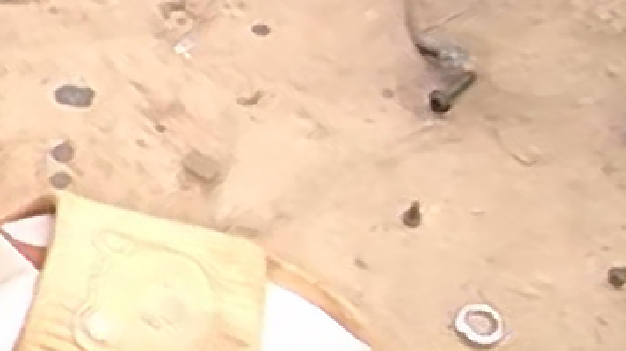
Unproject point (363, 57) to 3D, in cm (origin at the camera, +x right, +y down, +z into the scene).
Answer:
(2.7, -6.4, 63.0)

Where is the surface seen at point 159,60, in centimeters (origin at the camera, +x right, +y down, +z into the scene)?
(-8.2, -6.1, 61.8)

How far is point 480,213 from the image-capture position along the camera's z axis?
56.9 cm

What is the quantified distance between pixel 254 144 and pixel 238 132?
1.1cm

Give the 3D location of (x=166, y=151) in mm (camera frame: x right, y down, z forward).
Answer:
(-73, -12, 579)

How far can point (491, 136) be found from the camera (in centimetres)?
60.3

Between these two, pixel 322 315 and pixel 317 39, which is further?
pixel 317 39

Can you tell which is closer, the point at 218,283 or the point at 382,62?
the point at 218,283

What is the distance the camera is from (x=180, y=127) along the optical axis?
59.0cm

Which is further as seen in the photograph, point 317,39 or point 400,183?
point 317,39

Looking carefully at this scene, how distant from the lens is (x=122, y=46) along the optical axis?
620mm

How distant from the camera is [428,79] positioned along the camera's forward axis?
620 millimetres

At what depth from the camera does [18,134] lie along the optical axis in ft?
1.911

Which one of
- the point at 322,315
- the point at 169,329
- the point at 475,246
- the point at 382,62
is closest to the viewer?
the point at 169,329

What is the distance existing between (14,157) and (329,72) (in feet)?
0.558

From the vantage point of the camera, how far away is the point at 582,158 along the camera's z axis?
0.596 m

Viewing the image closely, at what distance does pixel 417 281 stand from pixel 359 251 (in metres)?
0.032

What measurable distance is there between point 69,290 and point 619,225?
0.278 meters

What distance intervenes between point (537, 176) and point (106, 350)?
258 mm

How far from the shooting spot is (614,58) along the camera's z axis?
0.646m

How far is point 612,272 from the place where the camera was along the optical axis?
548 mm

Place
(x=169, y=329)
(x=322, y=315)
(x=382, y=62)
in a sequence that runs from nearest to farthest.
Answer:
1. (x=169, y=329)
2. (x=322, y=315)
3. (x=382, y=62)

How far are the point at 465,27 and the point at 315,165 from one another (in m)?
0.132
